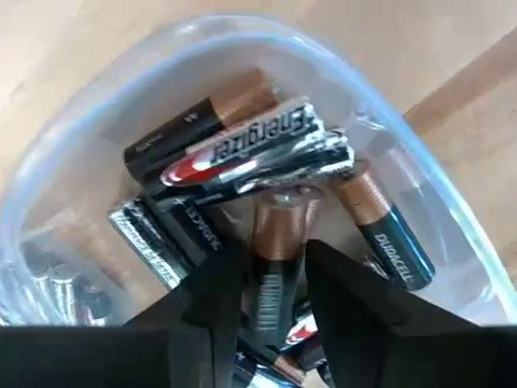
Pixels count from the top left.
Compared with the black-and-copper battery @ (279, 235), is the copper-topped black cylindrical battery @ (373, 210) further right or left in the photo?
Right.
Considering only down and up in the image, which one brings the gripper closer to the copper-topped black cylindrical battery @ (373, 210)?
Up.
